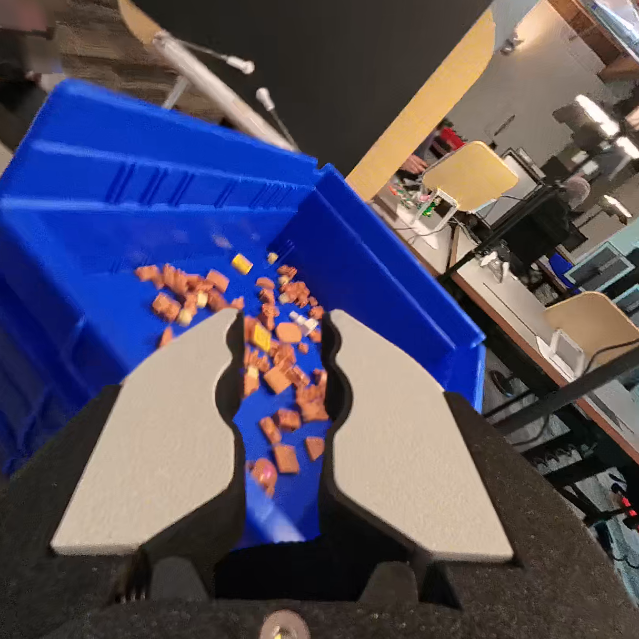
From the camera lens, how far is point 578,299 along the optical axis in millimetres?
1686

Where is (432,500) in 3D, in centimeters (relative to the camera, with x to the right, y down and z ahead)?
(1.8, 3.1, 7.1)

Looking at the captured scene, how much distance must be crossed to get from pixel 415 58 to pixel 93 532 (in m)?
0.496

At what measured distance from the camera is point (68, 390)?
0.181 m

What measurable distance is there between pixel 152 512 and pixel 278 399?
0.223 metres

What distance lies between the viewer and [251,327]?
0.310m

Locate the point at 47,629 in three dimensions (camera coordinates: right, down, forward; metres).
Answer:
(-0.034, 0.039, 0.048)

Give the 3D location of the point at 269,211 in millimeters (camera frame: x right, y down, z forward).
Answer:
(-45, -90, 364)

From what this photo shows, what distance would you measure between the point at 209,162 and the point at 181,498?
226 millimetres

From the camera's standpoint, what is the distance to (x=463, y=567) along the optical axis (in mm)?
62

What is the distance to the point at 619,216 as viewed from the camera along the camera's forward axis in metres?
3.910

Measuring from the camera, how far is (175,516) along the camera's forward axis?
63 millimetres

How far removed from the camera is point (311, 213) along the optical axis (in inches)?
16.19

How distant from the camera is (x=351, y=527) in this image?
6.9cm

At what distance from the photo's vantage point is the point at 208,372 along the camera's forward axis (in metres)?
0.096
